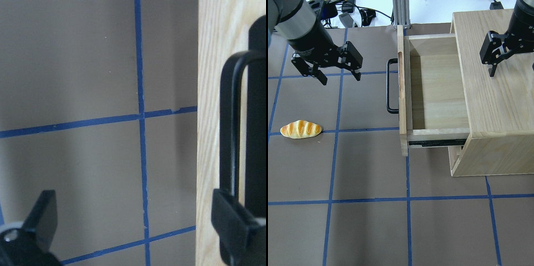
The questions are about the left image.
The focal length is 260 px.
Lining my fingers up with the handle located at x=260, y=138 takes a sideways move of 99 mm to the right.
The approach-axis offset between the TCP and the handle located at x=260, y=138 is 48 mm.
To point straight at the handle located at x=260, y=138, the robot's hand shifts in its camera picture up.
